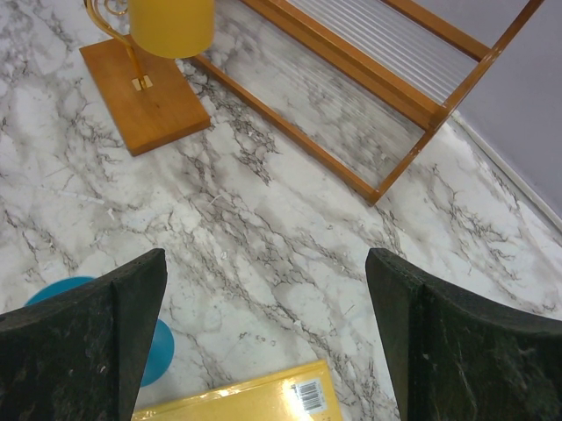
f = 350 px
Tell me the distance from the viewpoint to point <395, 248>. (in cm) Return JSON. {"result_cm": 46.5}
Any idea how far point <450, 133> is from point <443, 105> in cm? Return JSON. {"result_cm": 23.5}
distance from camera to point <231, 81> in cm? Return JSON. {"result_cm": 53.5}
